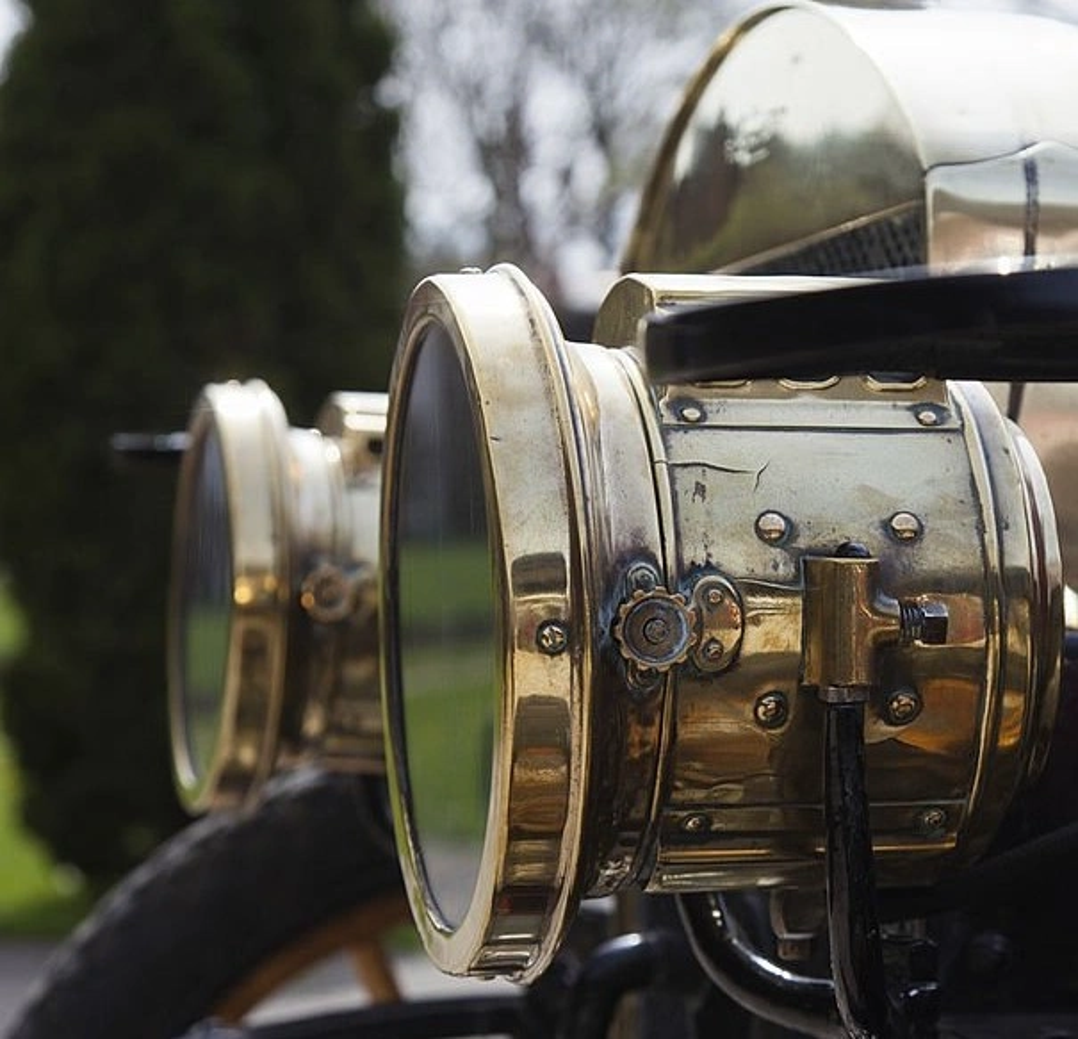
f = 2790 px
Operator: dist the polished brass lamp rim @ 526,624 to the round glass lens @ 446,626? A rough figure will do. Reply in plain English.
Robot: 9 inches
Operator: dist point 1023,494 to the knurled brass knob @ 656,629? A rough figure will do. Reply in plain English.
Robot: 6 inches
Operator: dist the vintage car headlight @ 686,615 to point 362,711? A rough figure will do. Reply in plain English.
Robot: 19 inches
Operator: dist point 722,646 to point 932,252? A rough figure will do. Reply in plain English.
Robot: 9 inches
Operator: What's the camera's distance to the round glass lens @ 446,626? A rough figure will do. Reply in plain English.
Robot: 44 inches or so.
Operator: Let me know the depth of the polished brass lamp rim @ 526,624. A rough figure will do. Reply in plain English.
Robot: I'd estimate 35 inches.
Operator: Looking at this photo, would you say point 722,646 is nearer to the camera than point 362,711?
Robot: yes
Operator: distance from camera to the knurled brass knob @ 656,629? A rough figure will do. Reply in plain English.
Robot: The knurled brass knob @ 656,629 sits about 35 inches away.
